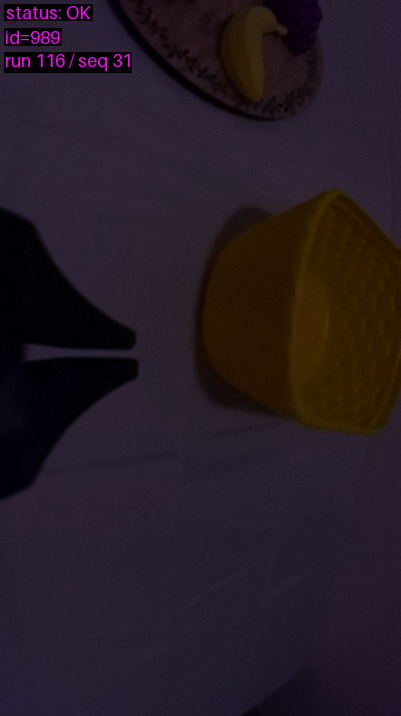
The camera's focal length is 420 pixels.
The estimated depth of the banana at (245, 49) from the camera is 28.2 cm.
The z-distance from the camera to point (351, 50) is 45.0 cm.
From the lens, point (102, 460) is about 30.0 cm away.
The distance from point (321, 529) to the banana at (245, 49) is 59.5 cm.
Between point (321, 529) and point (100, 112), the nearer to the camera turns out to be point (100, 112).
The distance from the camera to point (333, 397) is 42.2 cm.
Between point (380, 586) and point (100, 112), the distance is 73.7 cm.
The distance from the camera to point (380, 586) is 57.5 cm.
